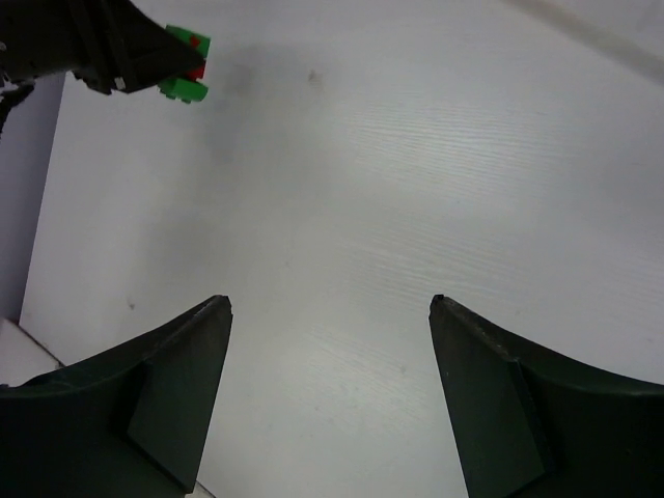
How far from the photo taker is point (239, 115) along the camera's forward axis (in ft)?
1.420

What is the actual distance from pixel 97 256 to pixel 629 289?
0.596m

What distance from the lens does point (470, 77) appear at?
308mm

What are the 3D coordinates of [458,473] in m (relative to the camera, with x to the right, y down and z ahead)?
(0.096, 0.167, 0.298)

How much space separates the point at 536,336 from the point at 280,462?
257 millimetres

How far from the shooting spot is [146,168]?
0.512m

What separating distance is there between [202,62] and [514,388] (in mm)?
408

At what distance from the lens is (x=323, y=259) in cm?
37.0

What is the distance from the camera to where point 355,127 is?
359 millimetres

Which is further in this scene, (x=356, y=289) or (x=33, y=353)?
(x=33, y=353)

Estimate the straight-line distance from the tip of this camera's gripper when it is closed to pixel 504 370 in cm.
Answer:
7.5

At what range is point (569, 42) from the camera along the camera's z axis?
275 mm

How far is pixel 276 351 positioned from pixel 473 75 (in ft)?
0.959

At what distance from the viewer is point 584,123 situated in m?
0.268

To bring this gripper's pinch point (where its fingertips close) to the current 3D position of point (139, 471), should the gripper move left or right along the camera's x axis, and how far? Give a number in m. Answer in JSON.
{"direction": "left", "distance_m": 0.038}

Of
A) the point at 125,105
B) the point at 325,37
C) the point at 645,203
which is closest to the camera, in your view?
the point at 645,203

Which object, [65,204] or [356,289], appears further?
[65,204]

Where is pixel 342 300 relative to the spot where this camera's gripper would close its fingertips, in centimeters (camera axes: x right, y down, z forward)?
(1.3, 2.5, 20.8)

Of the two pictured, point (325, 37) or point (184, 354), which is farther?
point (325, 37)

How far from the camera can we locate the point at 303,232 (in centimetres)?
38.2

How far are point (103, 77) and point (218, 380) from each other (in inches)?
12.00

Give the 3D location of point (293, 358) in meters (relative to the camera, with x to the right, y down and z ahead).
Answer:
(-0.033, 0.104, 0.381)

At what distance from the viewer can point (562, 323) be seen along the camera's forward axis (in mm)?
268

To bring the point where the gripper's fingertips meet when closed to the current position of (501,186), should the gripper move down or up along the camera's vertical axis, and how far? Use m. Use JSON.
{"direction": "up", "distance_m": 0.065}

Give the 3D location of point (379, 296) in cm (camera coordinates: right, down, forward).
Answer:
(4.2, 4.0, 33.9)

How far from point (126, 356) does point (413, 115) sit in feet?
0.976

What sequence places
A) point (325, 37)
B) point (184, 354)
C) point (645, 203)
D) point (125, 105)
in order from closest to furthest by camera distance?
point (184, 354) → point (645, 203) → point (325, 37) → point (125, 105)
